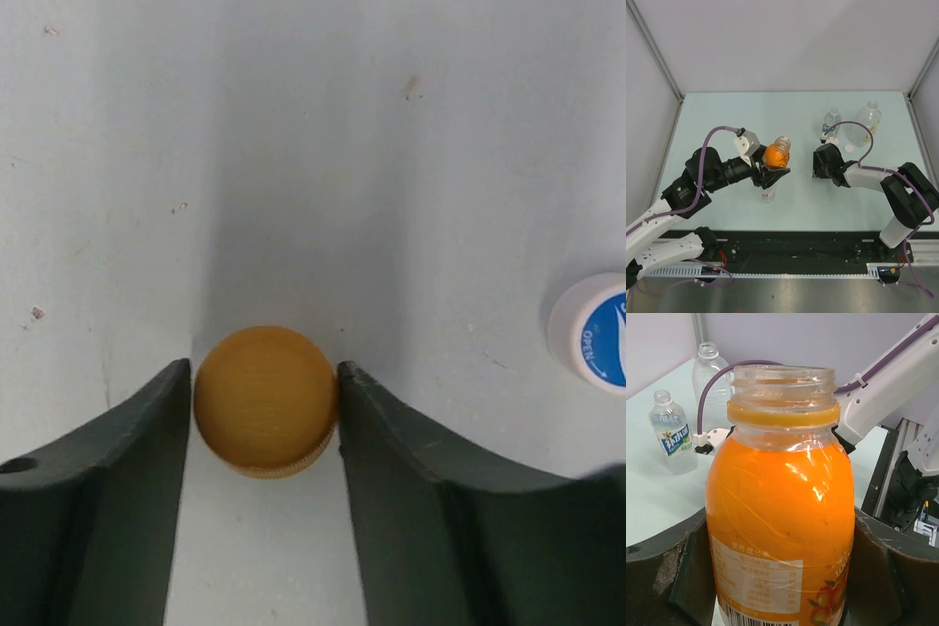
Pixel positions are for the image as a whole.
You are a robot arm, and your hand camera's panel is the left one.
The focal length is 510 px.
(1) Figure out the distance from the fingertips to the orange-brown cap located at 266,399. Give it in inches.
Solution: 0.7 in
